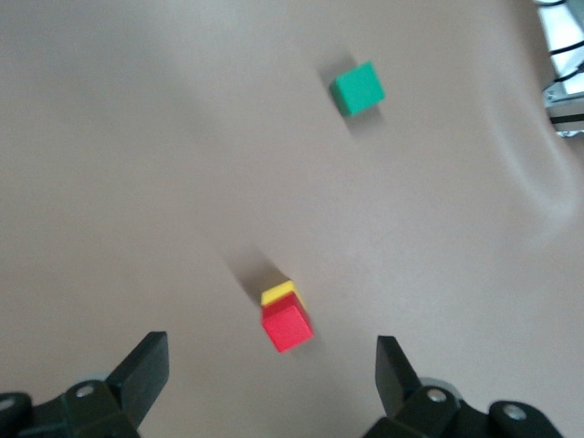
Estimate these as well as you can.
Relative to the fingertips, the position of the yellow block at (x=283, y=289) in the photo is higher.
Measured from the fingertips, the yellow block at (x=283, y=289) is 345 mm away.
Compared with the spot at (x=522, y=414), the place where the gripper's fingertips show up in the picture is higher.
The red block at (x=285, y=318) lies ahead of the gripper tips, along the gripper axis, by 268 mm.
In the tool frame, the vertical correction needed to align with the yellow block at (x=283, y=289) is 64 mm down.
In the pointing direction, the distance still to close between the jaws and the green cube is 291 mm.
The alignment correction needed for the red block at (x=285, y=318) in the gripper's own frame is 2 mm left and 81 mm down.
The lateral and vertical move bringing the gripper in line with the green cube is 86 mm right and 201 mm up.
